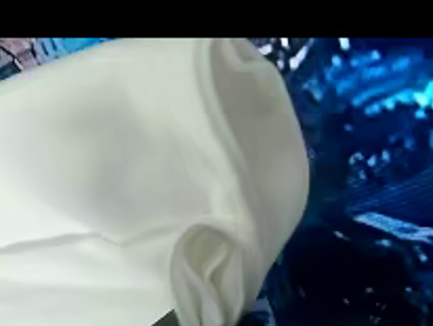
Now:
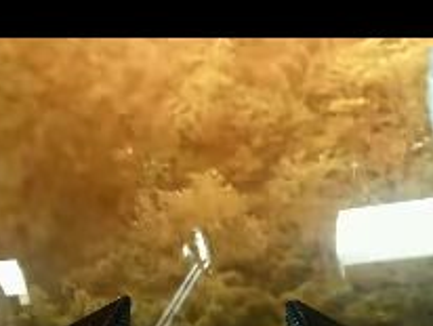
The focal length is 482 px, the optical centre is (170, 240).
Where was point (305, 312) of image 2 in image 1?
on the gripper
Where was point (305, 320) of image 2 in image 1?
on the gripper
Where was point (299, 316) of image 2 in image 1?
on the gripper
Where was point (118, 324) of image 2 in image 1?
on the gripper
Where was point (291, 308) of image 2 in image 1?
on the gripper
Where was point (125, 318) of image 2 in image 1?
on the gripper
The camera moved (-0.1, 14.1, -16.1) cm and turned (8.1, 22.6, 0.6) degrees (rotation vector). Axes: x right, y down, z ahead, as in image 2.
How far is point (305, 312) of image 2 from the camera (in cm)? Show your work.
In image 1: it moves with the camera, so can't triangulate
Depth by eye ≈ 14.9 cm
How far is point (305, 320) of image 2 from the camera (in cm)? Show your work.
In image 1: it moves with the camera, so can't triangulate
Depth by eye ≈ 14.2 cm
